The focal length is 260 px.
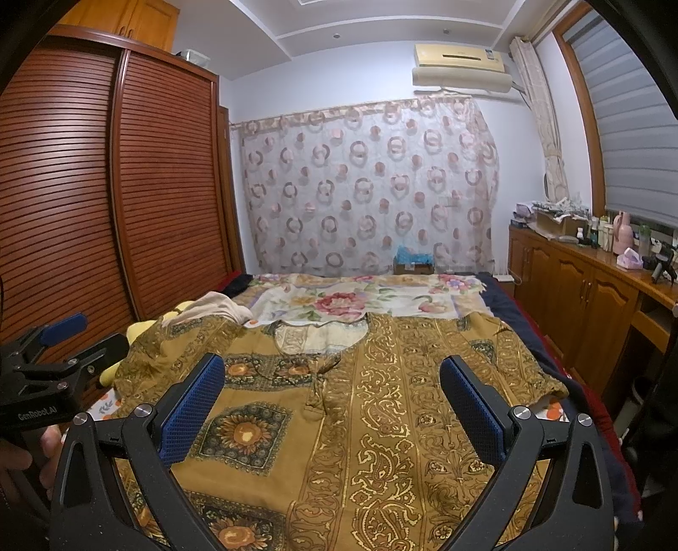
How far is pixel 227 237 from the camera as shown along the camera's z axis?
4.750 feet

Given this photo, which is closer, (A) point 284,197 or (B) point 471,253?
(B) point 471,253

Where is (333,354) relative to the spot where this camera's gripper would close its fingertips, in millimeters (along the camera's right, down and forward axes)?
(1, 78, 270)

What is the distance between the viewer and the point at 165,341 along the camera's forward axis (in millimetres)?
403

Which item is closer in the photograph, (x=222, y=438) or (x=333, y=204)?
(x=222, y=438)

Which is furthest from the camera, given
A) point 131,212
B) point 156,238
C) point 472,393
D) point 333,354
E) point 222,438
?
point 156,238

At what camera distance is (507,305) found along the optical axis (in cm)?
101.7

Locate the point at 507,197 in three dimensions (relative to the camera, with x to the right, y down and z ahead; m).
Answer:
(1.512, -0.723, 1.799)

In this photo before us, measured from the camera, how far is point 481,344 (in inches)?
13.58

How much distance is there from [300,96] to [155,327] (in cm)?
232.5

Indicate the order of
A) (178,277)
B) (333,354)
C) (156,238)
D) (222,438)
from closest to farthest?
(222,438), (333,354), (156,238), (178,277)

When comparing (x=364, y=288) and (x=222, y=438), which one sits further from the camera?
(x=364, y=288)

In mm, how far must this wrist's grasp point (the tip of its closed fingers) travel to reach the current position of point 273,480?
182

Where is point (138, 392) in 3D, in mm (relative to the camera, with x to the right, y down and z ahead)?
(-311, 180, 306)

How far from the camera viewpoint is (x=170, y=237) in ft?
3.330

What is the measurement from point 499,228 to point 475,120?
37.75 inches

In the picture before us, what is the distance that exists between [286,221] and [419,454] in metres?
2.279

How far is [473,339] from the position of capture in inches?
14.26

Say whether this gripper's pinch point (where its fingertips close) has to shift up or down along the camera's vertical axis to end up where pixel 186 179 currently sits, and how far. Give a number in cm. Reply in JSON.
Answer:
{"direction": "up", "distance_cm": 54.4}

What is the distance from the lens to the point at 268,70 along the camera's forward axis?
74.95 inches

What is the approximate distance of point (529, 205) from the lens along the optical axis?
1523 millimetres

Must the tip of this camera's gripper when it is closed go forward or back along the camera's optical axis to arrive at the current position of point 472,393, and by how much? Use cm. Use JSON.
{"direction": "back", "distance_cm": 5.1}

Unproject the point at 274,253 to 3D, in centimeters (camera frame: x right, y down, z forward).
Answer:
(-54.9, -26.0, 243.3)

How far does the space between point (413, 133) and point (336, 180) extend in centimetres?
77.9

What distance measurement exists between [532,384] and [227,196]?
1613 millimetres

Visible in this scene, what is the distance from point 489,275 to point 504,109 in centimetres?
151.6

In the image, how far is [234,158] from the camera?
2201mm
